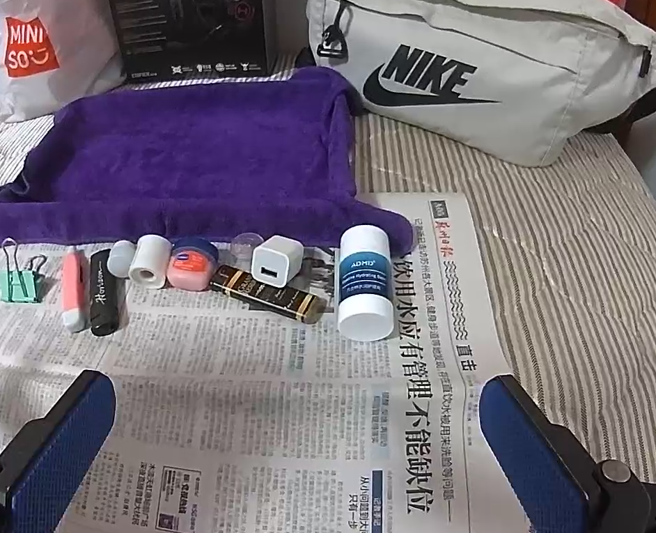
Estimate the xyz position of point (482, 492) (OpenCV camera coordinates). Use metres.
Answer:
(0.092, 0.132, 0.214)

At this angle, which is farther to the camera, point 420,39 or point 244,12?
point 244,12

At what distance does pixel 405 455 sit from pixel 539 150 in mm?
329

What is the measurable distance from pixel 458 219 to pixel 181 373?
0.802ft

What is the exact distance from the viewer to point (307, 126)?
1.443ft

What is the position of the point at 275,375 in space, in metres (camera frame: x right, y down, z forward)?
(-0.032, 0.067, 0.258)

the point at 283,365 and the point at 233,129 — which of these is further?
the point at 233,129

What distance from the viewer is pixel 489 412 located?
0.339 ft

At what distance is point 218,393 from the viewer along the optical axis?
246 mm

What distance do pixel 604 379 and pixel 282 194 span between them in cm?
30.3

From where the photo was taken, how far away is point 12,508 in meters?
0.052

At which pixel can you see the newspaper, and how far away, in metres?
(262, 448), 0.230 metres

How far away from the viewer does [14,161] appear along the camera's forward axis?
0.429 m

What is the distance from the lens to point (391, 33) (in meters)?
0.385

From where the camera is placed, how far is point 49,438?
0.070 meters

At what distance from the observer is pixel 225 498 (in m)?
0.211

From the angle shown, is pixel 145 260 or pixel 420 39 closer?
pixel 145 260

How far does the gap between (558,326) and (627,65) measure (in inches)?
11.13
